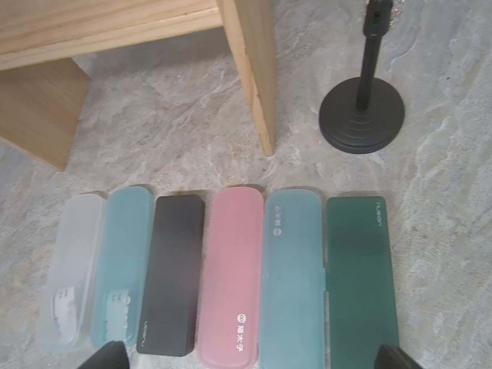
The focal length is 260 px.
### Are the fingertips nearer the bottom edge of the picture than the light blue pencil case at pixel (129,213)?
Yes.

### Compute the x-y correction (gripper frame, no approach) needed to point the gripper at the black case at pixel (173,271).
The gripper should go 10.6 cm left and 14.8 cm down.

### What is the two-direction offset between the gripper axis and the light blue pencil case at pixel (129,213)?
You'd move 19.4 cm left and 10.9 cm down.

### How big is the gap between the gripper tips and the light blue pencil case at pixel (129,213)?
Around 37.6 cm, I'd say.

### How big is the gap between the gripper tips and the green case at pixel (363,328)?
Around 24.0 cm, I'd say.

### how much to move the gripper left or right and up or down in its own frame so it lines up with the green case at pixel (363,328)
Go 12.2 cm right and 15.3 cm down.

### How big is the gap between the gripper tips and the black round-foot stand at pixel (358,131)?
Around 33.6 cm, I'd say.

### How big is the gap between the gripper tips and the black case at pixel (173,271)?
Around 28.6 cm, I'd say.

